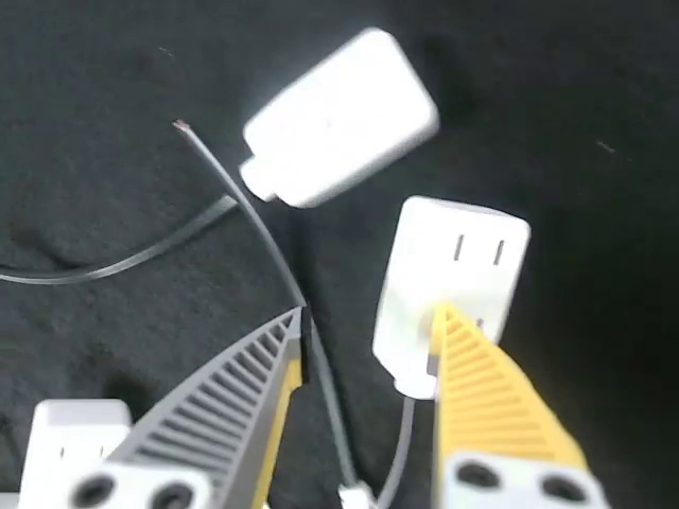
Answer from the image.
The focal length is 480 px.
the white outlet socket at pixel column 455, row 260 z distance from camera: 4.8in
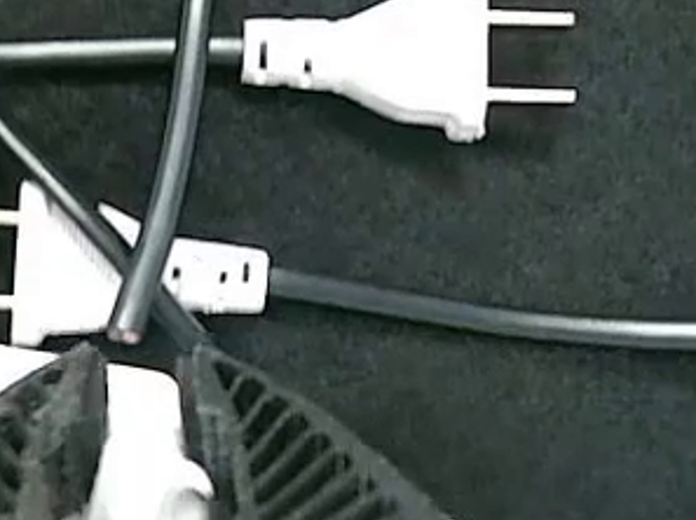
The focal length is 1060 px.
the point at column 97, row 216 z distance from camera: 6.2in
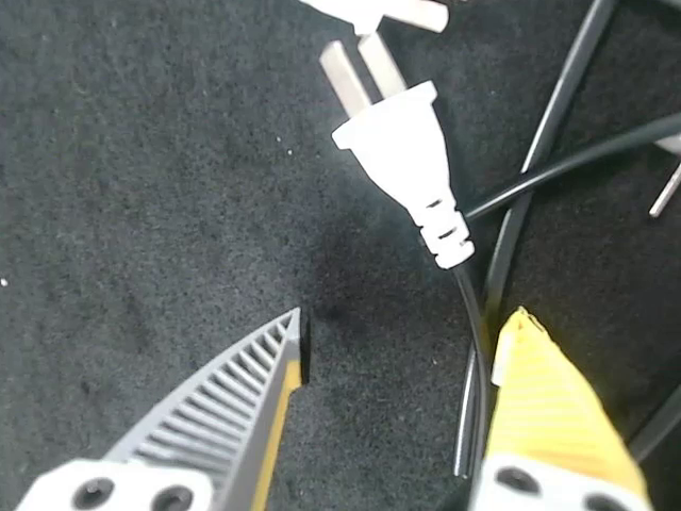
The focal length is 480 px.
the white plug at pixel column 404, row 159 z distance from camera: 4.0in
